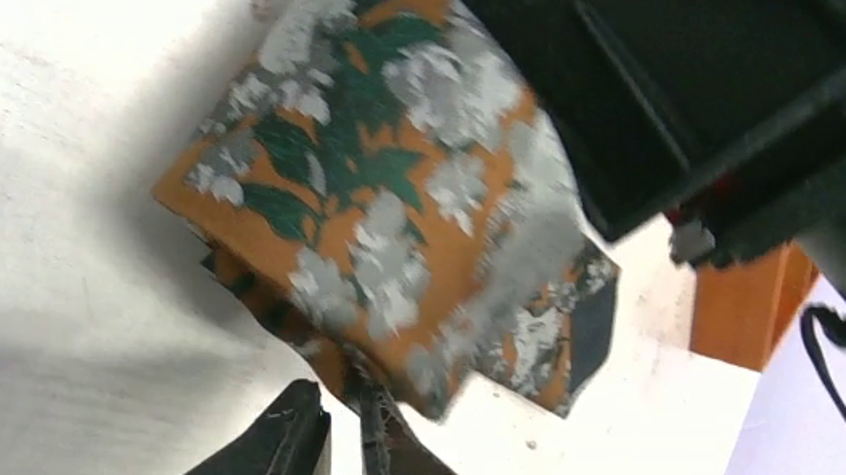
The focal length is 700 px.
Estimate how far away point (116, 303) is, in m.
0.15
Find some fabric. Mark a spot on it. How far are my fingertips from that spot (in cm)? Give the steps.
Where the fingertips would meet: pixel (340, 395), depth ≈ 14.9 cm
Fabric: pixel (370, 185), depth ≈ 12.7 cm
Forward = object depth − fingertip depth = 12.7 − 14.9 = -2.2 cm
Right of the fingertips ≈ 0.6 cm
Down from the fingertips ≈ -4.0 cm
Total distance = √(forward² + right² + down²) = √((-2.2)² + 0.6² + (-4.0)²) = 4.6 cm
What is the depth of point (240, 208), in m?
0.12
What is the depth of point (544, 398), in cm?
31.0
